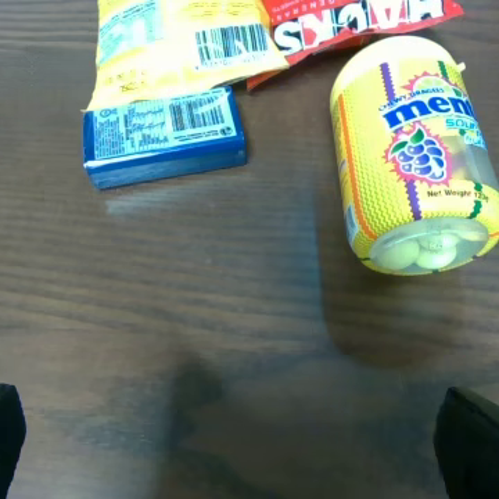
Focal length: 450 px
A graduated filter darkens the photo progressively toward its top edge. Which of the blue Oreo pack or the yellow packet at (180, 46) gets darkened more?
the yellow packet
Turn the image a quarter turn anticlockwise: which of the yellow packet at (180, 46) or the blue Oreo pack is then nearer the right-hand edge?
the blue Oreo pack
